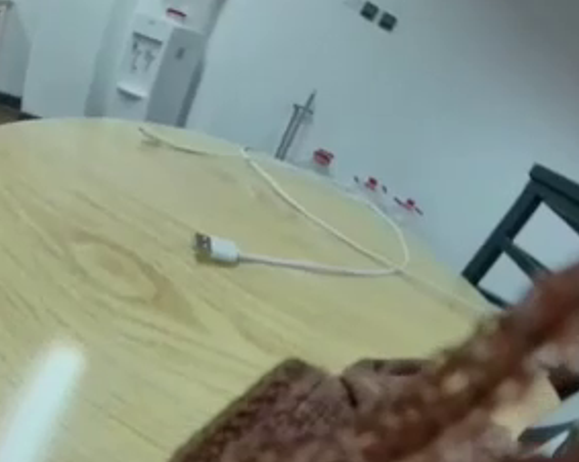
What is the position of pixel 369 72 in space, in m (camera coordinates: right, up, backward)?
(0.393, 0.880, -1.610)

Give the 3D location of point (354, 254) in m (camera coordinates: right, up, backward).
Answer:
(0.059, -0.021, -0.279)

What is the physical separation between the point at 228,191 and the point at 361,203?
0.728ft

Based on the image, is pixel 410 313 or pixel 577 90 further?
pixel 577 90

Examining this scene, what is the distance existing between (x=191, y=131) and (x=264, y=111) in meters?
1.487

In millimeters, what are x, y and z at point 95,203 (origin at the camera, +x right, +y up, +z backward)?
(-121, 20, -190)

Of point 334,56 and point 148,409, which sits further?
point 334,56

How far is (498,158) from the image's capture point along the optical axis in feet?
5.299

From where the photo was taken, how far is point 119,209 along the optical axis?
19.5 cm

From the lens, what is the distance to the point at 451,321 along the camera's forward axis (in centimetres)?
23.9

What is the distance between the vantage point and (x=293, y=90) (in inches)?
67.51

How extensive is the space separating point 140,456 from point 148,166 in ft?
0.760

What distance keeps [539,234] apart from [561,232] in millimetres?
197

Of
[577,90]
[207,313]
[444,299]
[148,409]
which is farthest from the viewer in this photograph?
[577,90]

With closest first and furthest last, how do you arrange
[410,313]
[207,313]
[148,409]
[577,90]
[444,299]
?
[148,409] < [207,313] < [410,313] < [444,299] < [577,90]

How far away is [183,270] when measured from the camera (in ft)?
0.550

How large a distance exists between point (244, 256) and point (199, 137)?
0.241 m

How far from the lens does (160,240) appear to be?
0.183 meters

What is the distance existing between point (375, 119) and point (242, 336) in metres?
1.766

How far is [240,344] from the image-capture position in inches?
5.36

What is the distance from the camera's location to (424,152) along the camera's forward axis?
5.581ft

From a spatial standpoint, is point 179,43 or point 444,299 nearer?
point 444,299

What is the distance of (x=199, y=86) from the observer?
1.767 m
